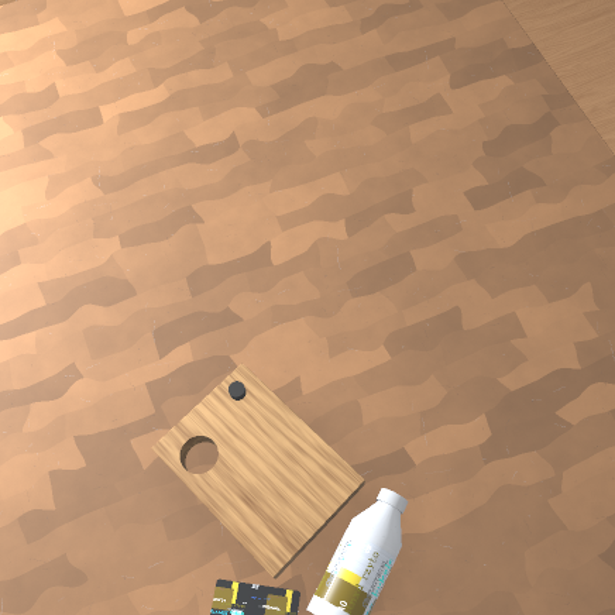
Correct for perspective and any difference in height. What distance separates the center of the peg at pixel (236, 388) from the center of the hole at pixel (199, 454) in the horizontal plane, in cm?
8cm
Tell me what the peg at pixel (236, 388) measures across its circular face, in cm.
2cm
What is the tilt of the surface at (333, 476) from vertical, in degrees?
90 degrees
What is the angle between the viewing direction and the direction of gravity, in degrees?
25 degrees
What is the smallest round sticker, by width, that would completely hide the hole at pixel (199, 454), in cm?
4cm
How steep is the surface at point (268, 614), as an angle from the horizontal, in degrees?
0 degrees
